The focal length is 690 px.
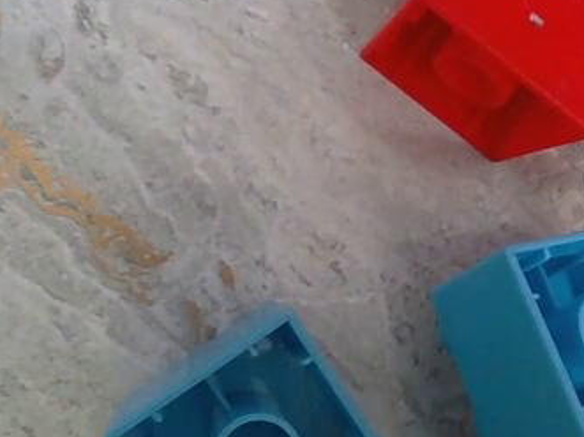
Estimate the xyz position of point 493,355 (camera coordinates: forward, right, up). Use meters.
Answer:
(0.106, 0.031, -0.021)

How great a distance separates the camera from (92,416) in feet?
0.38

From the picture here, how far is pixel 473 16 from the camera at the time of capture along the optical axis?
0.10 metres

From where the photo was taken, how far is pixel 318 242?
0.12 meters

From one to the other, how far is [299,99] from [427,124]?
0.077 feet

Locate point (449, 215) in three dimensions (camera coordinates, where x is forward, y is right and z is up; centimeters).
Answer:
(12.6, 2.8, 0.0)

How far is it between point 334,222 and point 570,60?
0.05m

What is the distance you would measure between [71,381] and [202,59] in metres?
0.06

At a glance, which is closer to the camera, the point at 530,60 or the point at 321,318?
the point at 530,60

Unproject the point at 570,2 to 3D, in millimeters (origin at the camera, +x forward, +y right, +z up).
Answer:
(97, 38, 29)

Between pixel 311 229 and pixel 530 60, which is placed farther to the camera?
pixel 311 229

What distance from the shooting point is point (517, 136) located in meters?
0.11

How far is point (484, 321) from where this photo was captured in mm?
106

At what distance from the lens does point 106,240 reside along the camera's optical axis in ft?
0.38

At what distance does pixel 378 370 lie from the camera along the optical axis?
4.83 inches

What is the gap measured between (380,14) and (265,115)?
0.03m

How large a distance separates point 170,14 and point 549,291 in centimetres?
7.6

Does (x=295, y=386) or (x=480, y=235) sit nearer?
(x=295, y=386)

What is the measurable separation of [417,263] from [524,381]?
0.03 meters

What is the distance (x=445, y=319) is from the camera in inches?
4.61

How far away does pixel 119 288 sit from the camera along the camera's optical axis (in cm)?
11.6
